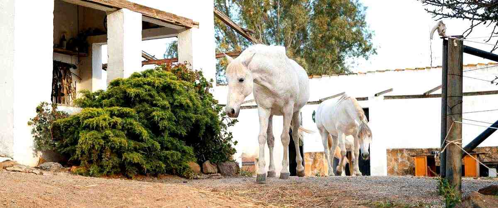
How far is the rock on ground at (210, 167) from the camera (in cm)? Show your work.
Edge pixels: (202, 167), (217, 167)
True size ~ 27.4 cm
Size in pixels = 217 - 202 = 15 px
Focal length ~ 590 px
Distance = focal length * true size / size in pixels = 590 * 27.4 / 15 = 1077.7 cm
